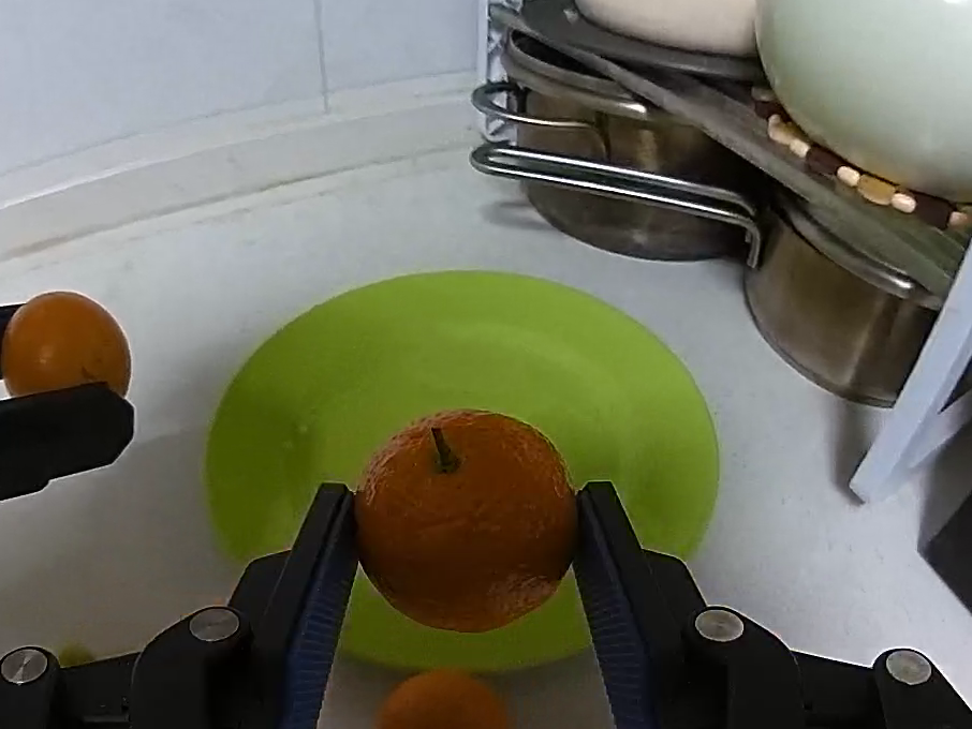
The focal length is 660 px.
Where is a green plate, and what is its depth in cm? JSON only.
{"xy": [386, 355], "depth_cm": 33.4}
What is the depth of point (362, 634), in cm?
21.0
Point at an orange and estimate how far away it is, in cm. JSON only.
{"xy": [464, 510], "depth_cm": 10.0}
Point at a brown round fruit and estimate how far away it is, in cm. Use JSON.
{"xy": [58, 341], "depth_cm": 12.2}
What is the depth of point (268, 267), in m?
0.41
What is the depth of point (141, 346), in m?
0.35
